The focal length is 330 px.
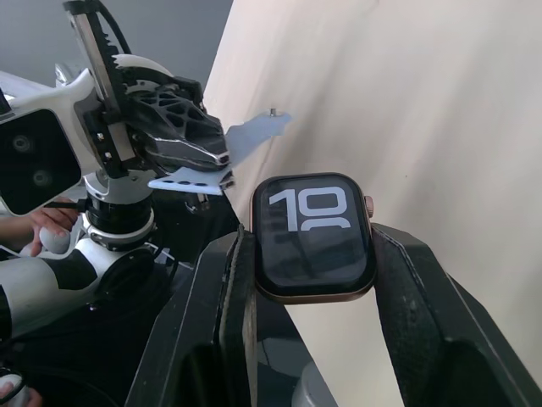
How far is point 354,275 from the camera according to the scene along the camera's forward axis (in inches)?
3.36

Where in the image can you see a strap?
(254,134)

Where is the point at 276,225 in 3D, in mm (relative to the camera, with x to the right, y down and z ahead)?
(3, 7, 96)

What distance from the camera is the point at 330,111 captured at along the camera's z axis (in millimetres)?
260

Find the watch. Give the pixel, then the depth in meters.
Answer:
(315, 236), 0.093 meters

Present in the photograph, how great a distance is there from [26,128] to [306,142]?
0.194 metres

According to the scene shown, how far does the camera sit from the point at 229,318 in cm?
6.0

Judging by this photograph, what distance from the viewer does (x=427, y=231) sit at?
0.514 ft

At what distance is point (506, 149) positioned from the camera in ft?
0.437

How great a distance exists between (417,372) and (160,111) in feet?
0.439

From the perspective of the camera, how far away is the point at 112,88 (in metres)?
0.153

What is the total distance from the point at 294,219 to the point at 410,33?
6.63 inches

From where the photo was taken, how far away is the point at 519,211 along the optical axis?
123mm

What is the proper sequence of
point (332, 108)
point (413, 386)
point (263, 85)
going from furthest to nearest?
point (263, 85), point (332, 108), point (413, 386)

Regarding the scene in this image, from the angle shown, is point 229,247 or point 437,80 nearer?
point 229,247

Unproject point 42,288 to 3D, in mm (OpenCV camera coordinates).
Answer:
(-193, 76, 286)

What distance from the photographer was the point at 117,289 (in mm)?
325

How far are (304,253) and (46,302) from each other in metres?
0.290

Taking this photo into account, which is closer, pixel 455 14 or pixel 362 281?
pixel 362 281
